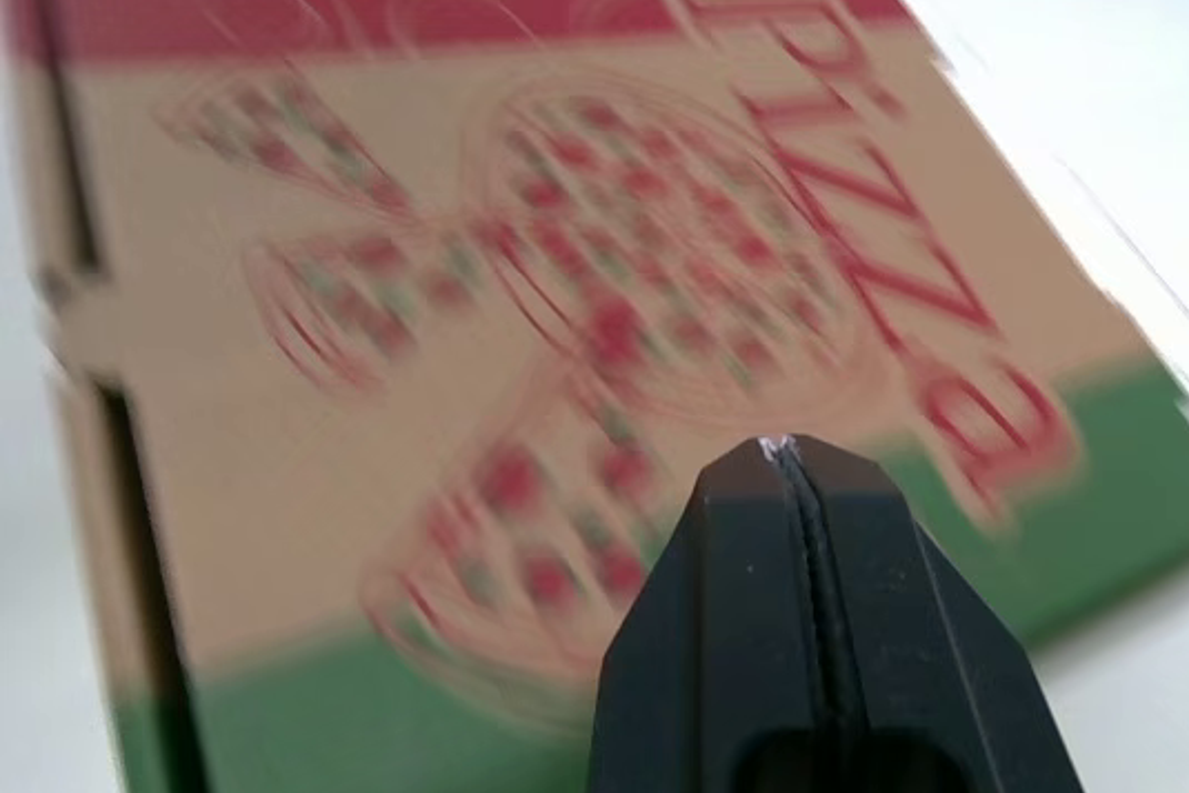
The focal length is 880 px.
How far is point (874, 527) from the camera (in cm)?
7.3
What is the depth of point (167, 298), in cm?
14.1
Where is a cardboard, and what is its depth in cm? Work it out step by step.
Pixel: (447, 225)
Edges: (72, 442), (1078, 272)
Apparent size = √((1078 - 72)² + (442 - 272)²) = 1020 px
Real size ≈ 21.0 cm
Distance from the camera = focal length × real size / apparent size = 880 × 21.0 / 1020 = 18.1 cm
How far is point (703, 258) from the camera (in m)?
0.183
